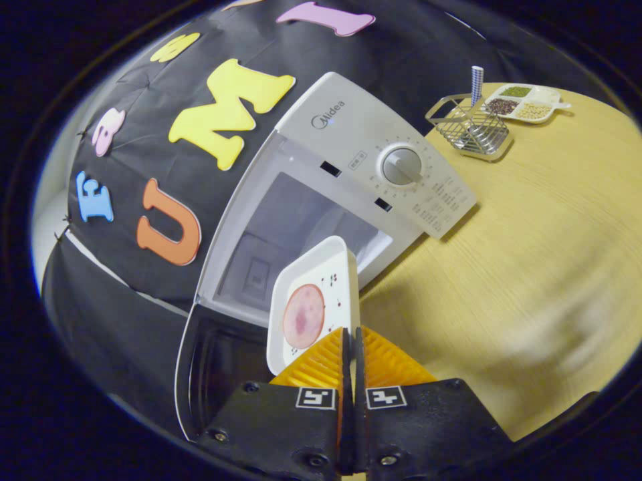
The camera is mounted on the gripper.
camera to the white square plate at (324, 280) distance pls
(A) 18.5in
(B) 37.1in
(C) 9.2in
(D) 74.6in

C

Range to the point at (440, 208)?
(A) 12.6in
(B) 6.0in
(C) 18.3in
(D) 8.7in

D

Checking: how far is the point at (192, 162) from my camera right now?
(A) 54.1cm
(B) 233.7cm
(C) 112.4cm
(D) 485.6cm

A

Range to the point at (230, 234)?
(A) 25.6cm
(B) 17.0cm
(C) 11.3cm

A

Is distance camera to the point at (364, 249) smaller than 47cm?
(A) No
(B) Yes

B

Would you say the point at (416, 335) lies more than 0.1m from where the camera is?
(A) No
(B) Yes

B

